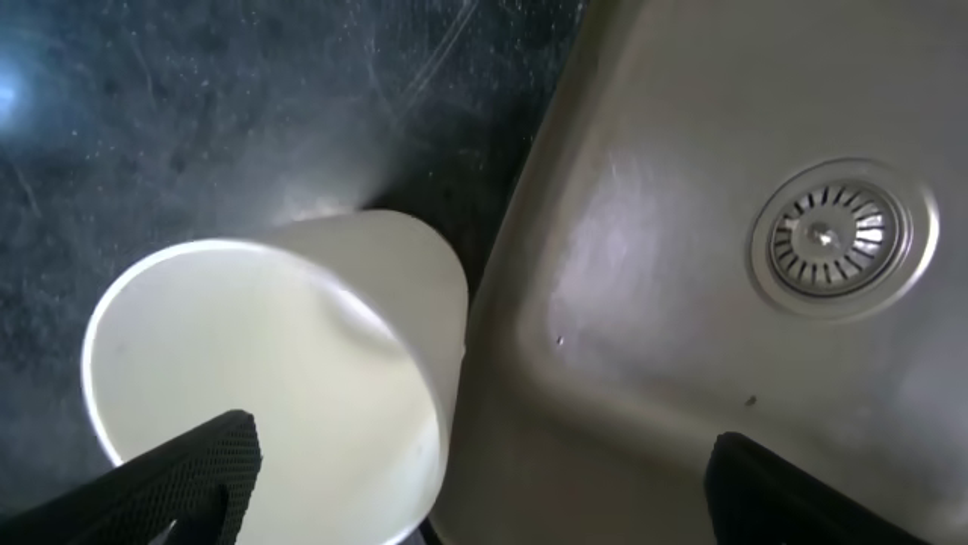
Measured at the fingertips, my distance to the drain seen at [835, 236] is 349 millimetres.
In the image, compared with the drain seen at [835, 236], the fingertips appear lower.
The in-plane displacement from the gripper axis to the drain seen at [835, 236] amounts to 240 millimetres to the right and 63 millimetres down.
